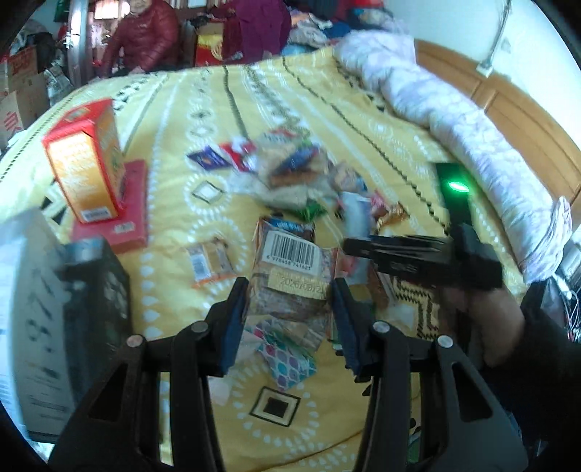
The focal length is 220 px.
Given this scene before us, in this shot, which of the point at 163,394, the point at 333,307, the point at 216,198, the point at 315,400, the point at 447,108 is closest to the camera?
the point at 333,307

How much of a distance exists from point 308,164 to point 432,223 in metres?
0.271

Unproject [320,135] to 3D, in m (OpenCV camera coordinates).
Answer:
(0.081, -0.230, 0.497)

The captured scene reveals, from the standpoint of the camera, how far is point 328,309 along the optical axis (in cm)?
10.9

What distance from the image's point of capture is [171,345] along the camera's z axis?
0.062 m

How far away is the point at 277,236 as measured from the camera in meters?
0.121

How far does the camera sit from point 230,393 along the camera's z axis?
0.153 metres

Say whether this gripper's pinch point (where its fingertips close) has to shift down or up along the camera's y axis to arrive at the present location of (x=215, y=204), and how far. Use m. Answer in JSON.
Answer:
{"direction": "up", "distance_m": 0.072}

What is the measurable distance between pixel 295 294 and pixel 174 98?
0.679 m

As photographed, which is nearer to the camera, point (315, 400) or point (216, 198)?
point (315, 400)

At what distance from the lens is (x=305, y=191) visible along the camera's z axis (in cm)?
30.3

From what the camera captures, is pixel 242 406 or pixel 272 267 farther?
pixel 242 406

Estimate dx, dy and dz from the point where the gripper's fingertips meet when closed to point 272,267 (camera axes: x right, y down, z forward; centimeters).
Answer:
(-0.7, -1.8, -2.3)

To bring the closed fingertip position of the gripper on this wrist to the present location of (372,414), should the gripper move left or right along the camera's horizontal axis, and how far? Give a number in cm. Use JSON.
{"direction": "right", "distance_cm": 2.3}

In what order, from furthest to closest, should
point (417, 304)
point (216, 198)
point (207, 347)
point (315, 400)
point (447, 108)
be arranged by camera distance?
point (447, 108)
point (216, 198)
point (417, 304)
point (315, 400)
point (207, 347)

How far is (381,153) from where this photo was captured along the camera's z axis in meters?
0.502

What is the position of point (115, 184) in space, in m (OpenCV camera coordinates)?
(-0.203, -0.055, 0.202)

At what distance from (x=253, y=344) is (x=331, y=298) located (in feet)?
0.393

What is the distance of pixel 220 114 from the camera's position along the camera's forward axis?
0.479 m

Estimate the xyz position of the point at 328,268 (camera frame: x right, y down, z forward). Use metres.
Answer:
(0.023, 0.020, 0.119)

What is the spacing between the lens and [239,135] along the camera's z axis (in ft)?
1.393

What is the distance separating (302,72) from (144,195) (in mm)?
1035

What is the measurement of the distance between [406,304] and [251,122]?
18.81 inches

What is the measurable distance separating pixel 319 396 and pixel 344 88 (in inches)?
41.18

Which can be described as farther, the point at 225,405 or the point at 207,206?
the point at 207,206

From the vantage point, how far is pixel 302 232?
0.895 feet

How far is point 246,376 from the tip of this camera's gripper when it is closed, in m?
0.108
